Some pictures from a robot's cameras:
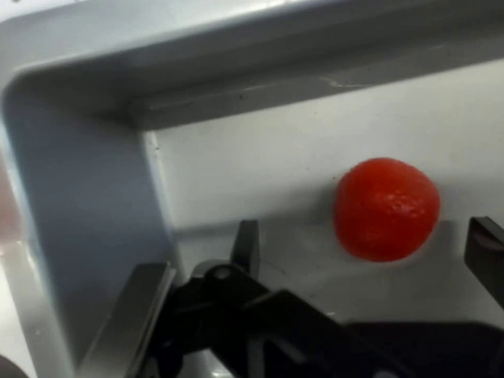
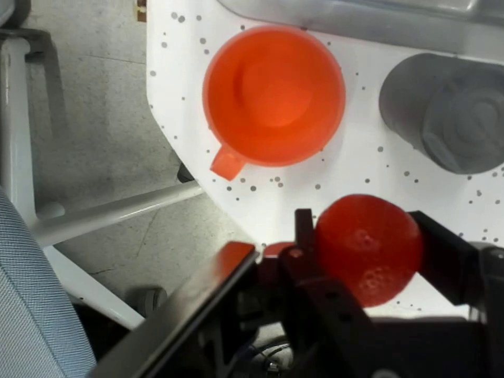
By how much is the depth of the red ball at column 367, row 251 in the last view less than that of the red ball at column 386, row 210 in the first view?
2.2 cm
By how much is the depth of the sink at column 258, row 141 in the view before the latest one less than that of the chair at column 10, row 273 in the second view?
17.3 cm
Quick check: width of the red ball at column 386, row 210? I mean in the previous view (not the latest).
4.5 cm
